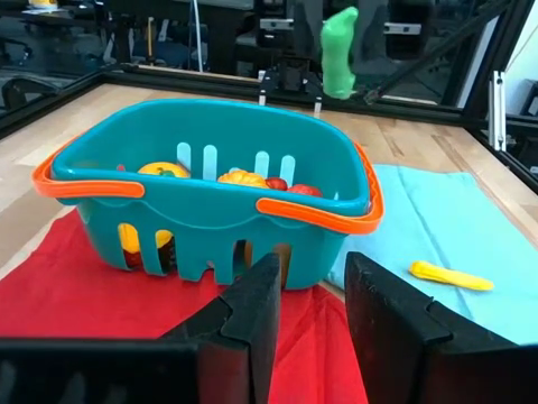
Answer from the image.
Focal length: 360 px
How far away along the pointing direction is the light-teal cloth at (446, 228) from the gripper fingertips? 10.5 inches
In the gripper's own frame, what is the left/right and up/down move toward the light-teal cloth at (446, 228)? right by 6.7 inches; down by 4.0 inches
